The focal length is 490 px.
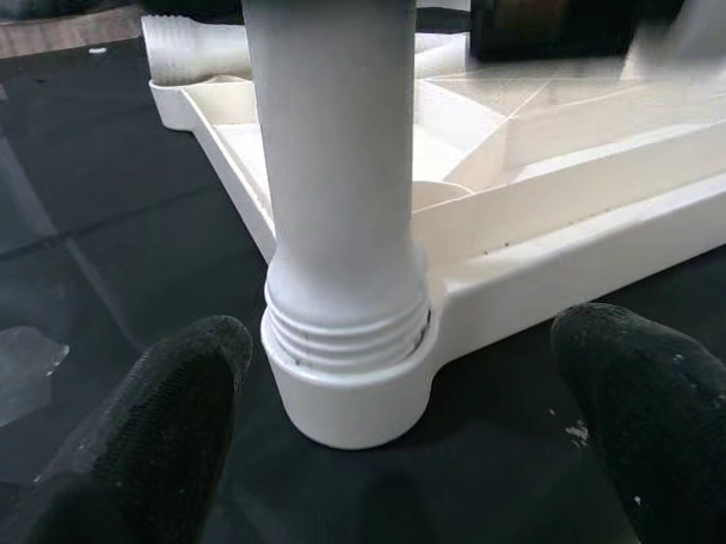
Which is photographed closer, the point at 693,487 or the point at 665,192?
the point at 693,487

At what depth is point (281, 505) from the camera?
0.492 ft

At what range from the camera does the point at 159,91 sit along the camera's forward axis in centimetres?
37.6

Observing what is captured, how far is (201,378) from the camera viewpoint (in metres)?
0.078

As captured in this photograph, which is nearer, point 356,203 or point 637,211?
point 356,203

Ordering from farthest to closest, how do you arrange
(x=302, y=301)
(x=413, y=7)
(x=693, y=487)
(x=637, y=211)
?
(x=637, y=211)
(x=302, y=301)
(x=413, y=7)
(x=693, y=487)

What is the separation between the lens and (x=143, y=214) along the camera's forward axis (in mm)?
298

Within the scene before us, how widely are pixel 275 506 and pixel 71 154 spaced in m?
0.340

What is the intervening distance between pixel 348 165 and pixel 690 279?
0.657ft

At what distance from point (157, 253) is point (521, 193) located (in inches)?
7.47

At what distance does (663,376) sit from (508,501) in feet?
0.318

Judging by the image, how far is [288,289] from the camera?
0.433ft

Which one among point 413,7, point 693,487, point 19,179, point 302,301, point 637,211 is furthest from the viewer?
point 19,179

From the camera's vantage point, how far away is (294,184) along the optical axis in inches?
4.34

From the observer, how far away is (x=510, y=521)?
0.473 ft

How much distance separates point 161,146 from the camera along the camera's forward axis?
0.380m

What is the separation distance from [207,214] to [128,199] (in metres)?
0.060

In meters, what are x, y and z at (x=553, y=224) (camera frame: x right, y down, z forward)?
(0.076, -0.019, 0.194)

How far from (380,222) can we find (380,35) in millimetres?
42

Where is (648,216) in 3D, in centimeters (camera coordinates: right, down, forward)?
(11.6, -2.3, 19.6)

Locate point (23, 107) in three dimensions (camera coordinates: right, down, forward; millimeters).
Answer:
(-326, -158, 473)

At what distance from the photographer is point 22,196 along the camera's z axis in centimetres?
32.3

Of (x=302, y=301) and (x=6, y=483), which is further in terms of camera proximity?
(x=6, y=483)
